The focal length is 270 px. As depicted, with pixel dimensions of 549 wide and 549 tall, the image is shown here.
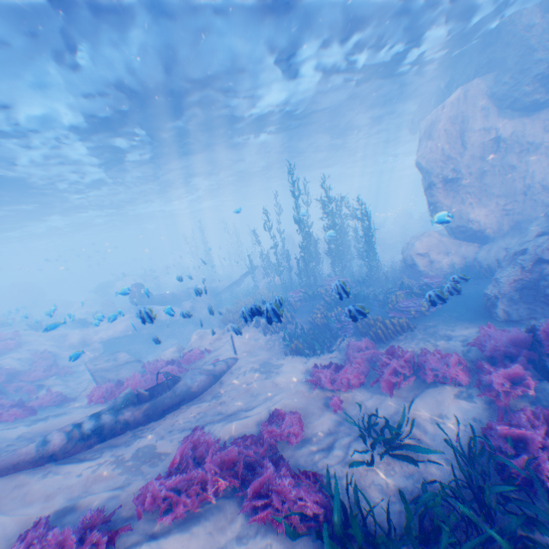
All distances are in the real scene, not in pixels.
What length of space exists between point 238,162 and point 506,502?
28417mm

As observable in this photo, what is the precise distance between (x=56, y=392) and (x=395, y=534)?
14462mm

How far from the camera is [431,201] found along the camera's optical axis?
564 inches

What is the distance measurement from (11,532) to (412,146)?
1765 inches

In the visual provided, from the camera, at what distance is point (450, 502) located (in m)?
4.69

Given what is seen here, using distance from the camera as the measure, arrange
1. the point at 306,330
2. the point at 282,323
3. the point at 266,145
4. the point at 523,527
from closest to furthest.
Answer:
the point at 523,527, the point at 306,330, the point at 282,323, the point at 266,145

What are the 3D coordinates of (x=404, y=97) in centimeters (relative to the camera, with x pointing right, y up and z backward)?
(943, 1286, -1992)

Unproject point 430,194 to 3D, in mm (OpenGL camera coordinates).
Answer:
(8127, 4186, -14328)

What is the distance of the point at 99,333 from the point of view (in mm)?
20984

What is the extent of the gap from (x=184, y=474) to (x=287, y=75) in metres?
16.7

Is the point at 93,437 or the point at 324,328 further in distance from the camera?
the point at 324,328

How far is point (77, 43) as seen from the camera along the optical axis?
944 centimetres

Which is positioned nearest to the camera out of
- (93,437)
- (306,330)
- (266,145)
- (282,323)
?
(93,437)

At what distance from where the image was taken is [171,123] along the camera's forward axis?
16.6m

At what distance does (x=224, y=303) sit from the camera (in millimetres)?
22250

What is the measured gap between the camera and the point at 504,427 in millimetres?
4922

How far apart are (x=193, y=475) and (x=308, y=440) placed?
9.14 feet

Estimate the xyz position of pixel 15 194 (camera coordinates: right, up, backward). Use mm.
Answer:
(-21801, 6739, -23062)

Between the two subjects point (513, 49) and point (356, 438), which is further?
point (513, 49)

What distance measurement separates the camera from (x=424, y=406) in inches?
263

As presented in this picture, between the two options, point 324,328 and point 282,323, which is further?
point 282,323

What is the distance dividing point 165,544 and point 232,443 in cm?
210

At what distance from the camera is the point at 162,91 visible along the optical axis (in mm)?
13156
